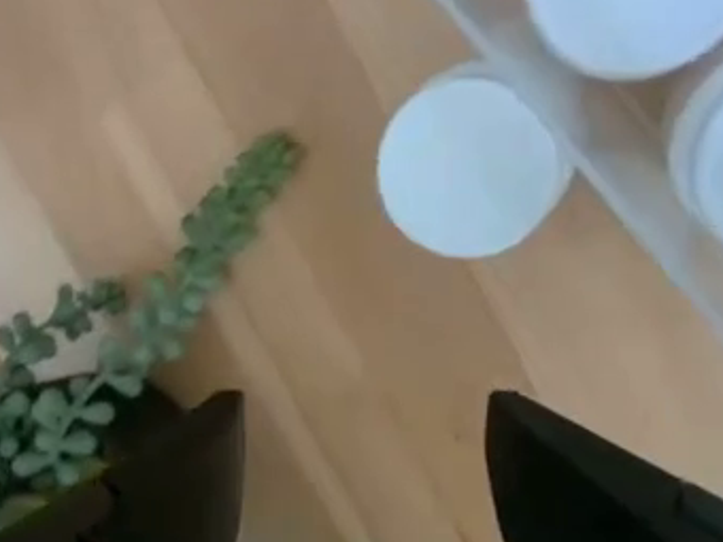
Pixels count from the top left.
For the point at (x=687, y=45) versus the point at (x=468, y=489), the deeper object is the point at (x=468, y=489).
The depth of the sprig at pixel (x=179, y=296) is twenty-three centimetres.
From where the picture was taken, the point at (x=147, y=494) is about seven centimetres away.
The direct distance between the sprig at pixel (x=179, y=296) and the point at (x=687, y=45) works out to seventeen centimetres.
The point at (x=394, y=83) and the point at (x=266, y=198) sit about five centimetres from each other.
The vector from the point at (x=181, y=1) to the point at (x=147, y=494) has a length of nineteen centimetres.
In this image, the depth of the point at (x=188, y=111) is roughly twenty-three centimetres.
